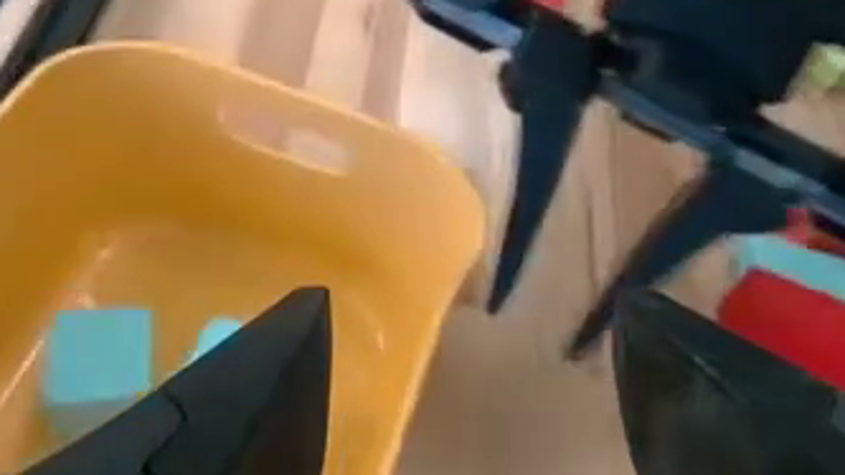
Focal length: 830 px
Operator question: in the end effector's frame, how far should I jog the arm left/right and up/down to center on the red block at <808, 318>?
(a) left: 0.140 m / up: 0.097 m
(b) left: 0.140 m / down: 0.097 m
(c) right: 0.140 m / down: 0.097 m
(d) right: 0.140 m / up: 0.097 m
c

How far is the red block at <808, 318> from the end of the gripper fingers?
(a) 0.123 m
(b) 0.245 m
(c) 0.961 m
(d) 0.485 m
b

